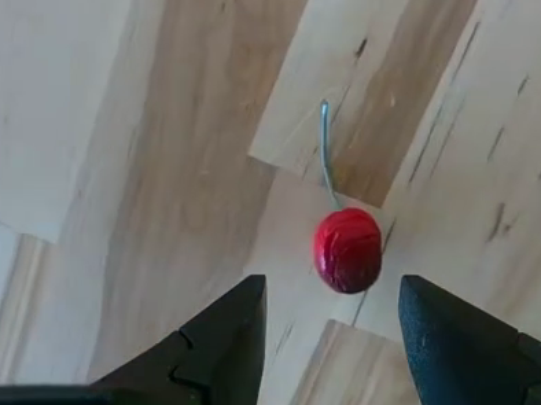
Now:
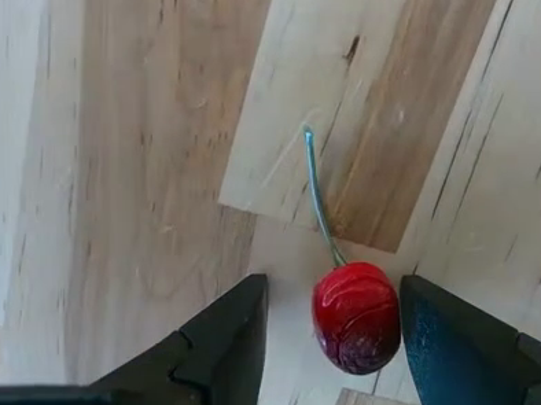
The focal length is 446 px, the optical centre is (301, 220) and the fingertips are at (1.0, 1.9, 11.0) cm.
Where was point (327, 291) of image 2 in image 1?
[327, 225]
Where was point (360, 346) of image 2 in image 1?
[350, 269]
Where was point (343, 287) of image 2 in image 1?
[340, 223]
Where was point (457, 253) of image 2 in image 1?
[426, 213]
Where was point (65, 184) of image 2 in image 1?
[129, 131]
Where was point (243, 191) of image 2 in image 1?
[268, 148]
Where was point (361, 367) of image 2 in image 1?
[350, 286]
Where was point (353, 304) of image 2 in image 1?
[348, 235]
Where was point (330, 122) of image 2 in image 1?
[339, 102]
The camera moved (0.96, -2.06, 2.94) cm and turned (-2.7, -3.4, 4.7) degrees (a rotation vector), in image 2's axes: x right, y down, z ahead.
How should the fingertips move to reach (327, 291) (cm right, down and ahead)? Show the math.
Match in image 1: (327, 225)
Lens distortion: small
With the camera's turn undone = (327, 225) rotated by (2.7, 3.4, -4.7) degrees = (353, 201)
Parallax in y = 201 - 291 = -90 px
Pixels from centre = 201 - 220 = -19 px
Depth = (focal length · move down - pixels from centre · move ahead) / parallax = (446 · (-2.06) - (-19) · 2.94) / (-90) = (-918.76 - (-55.86)) / (-90) = -862.9 / (-90) = 9.6 cm
Right of the camera = (x - centre x) · depth / focal length = (327 - 301) · 9.6 / 446 = 0.6 cm
Down from the camera = (y - centre y) · depth / focal length = (291 - 220) · 9.6 / 446 = 1.5 cm
From the fingertips = (right, down, depth) - fingertips = (0.6, 1.5, 9.6) - (1.0, 1.9, 11.0) = (-0.4, -0.4, -1.4) cm
Between the fingers? yes
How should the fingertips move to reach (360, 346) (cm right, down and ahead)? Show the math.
Match in image 1: (350, 269)
Lens distortion: small
With the camera's turn undone = (350, 269) rotated by (2.7, 3.4, -4.7) degrees = (380, 243)
Parallax in y = 243 - 346 = -103 px
Pixels from centre = 243 - 220 = 23 px
Depth = (focal length · move down - pixels from centre · move ahead) / parallax = (446 · (-2.06) - 23 · 2.94) / (-103) = (-918.76 - 67.62) / (-103) = -986.38 / (-103) = 9.6 cm
Right of the camera = (x - centre x) · depth / focal length = (360 - 301) · 9.6 / 446 = 1.3 cm
Down from the camera = (y - centre y) · depth / focal length = (346 - 220) · 9.6 / 446 = 2.7 cm
From the fingertips = (right, down, depth) - fingertips = (1.3, 2.7, 9.6) - (1.0, 1.9, 11.0) = (0.3, 0.8, -1.4) cm
Between the fingers? yes
